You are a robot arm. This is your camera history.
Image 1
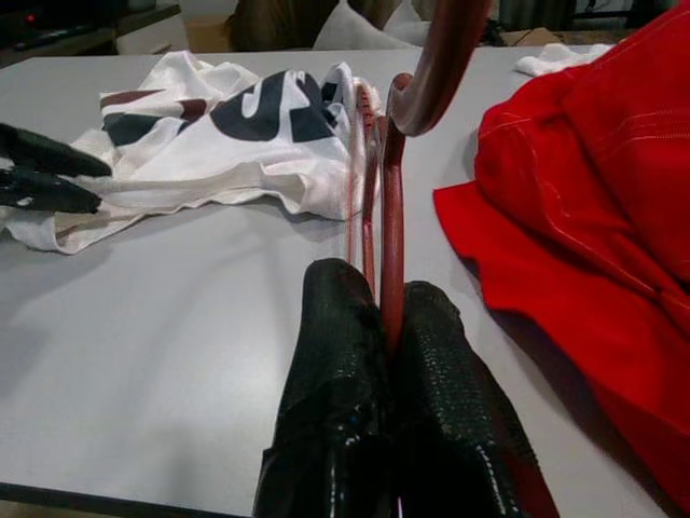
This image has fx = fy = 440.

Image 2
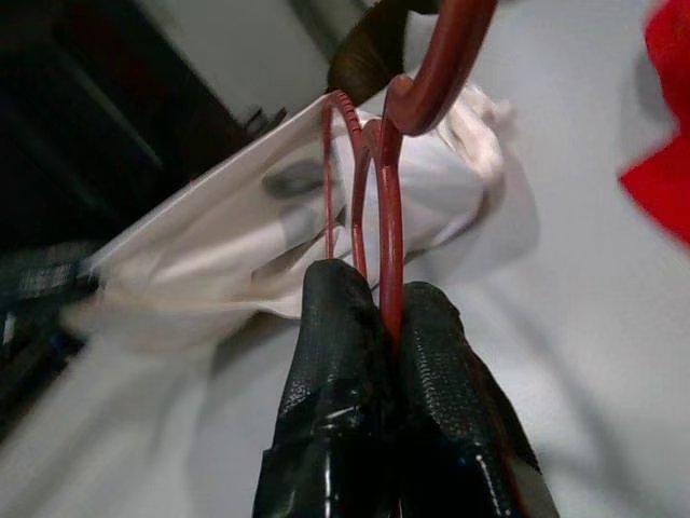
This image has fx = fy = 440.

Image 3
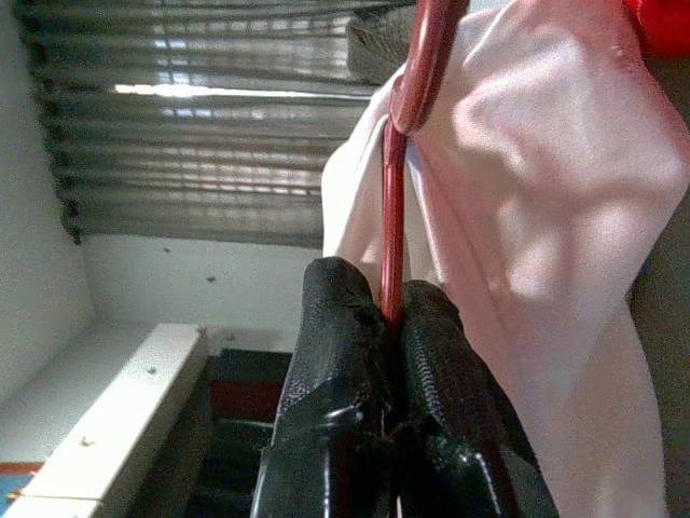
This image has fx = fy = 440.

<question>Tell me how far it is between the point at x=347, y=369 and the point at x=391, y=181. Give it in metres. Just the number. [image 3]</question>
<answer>0.04</answer>
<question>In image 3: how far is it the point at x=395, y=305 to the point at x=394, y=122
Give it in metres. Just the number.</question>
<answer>0.03</answer>
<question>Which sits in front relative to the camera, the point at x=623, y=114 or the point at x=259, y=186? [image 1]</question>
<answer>point at x=623, y=114</answer>
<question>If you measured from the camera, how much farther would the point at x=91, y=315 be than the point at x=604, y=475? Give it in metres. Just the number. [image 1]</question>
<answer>0.09</answer>
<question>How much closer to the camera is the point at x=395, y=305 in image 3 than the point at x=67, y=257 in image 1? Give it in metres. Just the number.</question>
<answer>0.21</answer>
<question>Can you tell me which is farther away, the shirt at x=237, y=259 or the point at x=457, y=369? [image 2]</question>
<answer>shirt at x=237, y=259</answer>
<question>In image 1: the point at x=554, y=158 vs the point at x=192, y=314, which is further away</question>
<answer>point at x=554, y=158</answer>
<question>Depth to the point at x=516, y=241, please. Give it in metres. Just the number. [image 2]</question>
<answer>0.24</answer>
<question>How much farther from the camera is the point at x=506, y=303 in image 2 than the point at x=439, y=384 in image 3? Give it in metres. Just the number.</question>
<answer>0.15</answer>
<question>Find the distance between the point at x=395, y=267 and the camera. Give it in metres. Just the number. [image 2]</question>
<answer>0.08</answer>
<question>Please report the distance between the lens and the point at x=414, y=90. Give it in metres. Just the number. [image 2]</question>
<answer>0.07</answer>
